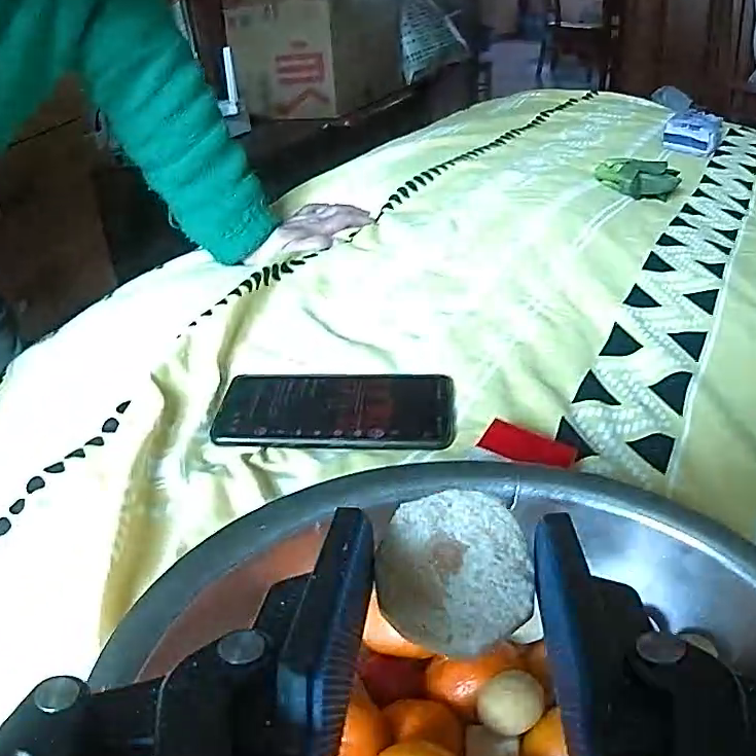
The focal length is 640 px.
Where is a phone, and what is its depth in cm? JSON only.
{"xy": [334, 410], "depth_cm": 42.2}
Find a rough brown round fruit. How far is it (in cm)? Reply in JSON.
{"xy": [458, 585], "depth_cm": 11.3}
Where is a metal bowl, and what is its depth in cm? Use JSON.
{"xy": [710, 560], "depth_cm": 25.5}
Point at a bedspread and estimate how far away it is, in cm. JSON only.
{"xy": [514, 282], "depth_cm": 57.7}
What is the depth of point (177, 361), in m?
0.43
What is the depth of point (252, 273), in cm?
57.8
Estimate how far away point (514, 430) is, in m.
0.38
